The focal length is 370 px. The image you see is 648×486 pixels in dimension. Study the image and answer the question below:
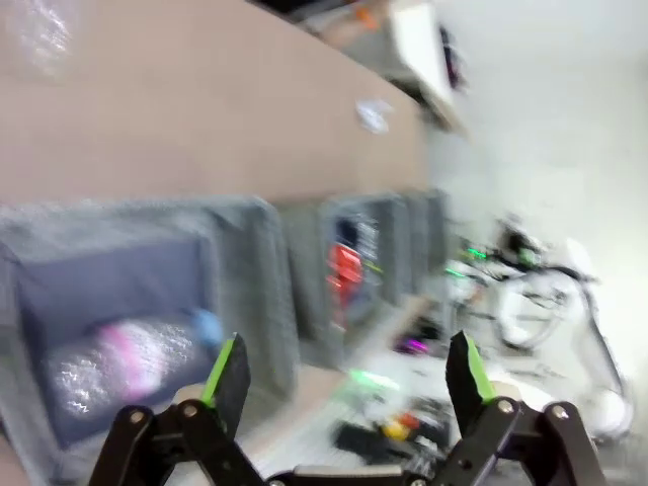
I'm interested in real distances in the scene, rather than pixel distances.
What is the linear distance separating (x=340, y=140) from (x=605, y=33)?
3.227 meters

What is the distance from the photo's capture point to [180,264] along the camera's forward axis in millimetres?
345

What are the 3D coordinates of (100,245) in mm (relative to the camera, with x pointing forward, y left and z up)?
(267, 189, 2)

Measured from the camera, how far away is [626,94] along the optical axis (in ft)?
7.226

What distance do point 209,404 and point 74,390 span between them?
8.03 inches

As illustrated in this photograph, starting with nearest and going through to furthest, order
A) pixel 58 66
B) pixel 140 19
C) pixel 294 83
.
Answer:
pixel 58 66
pixel 140 19
pixel 294 83

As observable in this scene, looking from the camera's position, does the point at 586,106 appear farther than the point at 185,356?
Yes

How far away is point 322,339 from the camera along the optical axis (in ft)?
1.456

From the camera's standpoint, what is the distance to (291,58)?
508 millimetres

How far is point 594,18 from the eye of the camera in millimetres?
2047

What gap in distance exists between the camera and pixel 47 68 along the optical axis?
8.45 inches

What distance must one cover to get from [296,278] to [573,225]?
3113 mm

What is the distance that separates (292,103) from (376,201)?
245mm

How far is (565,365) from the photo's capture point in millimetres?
2737

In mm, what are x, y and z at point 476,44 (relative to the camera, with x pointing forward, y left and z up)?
(2678, -1304, 1783)

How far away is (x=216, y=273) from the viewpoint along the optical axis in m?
0.380

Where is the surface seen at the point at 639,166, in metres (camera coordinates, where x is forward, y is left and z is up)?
(2.267, -2.687, 0.702)

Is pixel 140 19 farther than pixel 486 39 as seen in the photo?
No

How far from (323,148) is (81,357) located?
473mm

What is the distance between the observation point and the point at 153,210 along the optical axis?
11.76 inches

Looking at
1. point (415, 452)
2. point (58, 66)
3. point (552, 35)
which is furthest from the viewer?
point (552, 35)

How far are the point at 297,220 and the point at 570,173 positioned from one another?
310.9 cm
